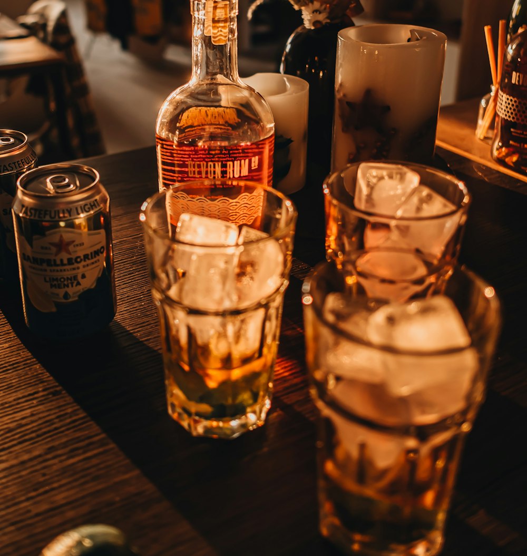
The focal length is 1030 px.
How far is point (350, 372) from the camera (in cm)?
54.1
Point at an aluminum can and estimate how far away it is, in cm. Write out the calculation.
Pixel: (64, 250)
Opposite edges: (58, 165), (71, 337)
Size in the image = √((71 - 58)² + (337 - 165)²) = 172 px
Physical size ≈ 11.5 cm
Distance from the camera = focal length · physical size / size in the image = 1030 · 11.5 / 172 = 68.9 cm
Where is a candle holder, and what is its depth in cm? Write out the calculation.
Pixel: (286, 126)
Opposite edges: (279, 74), (294, 192)
Size in the image = √((294 - 279)² + (192 - 74)²) = 119 px
Physical size ≈ 10.1 cm
Distance from the camera = focal length · physical size / size in the image = 1030 · 10.1 / 119 = 87.4 cm
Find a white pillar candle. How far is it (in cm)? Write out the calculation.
Pixel: (387, 93)
Opposite edges: (372, 158), (401, 25)
Size in the image = √((401 - 372)² + (158 - 25)²) = 136 px
Physical size ≈ 11.0 cm
Distance from the camera = focal length · physical size / size in the image = 1030 · 11.0 / 136 = 83.3 cm
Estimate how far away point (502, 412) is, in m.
0.66
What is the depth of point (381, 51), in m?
0.80
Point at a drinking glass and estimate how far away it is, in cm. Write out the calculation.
Pixel: (220, 297)
Opposite edges: (217, 182), (220, 435)
Size in the image = √((220 - 217)² + (435 - 182)²) = 253 px
Physical size ≈ 15.6 cm
Distance from the camera = focal length · physical size / size in the image = 1030 · 15.6 / 253 = 63.5 cm
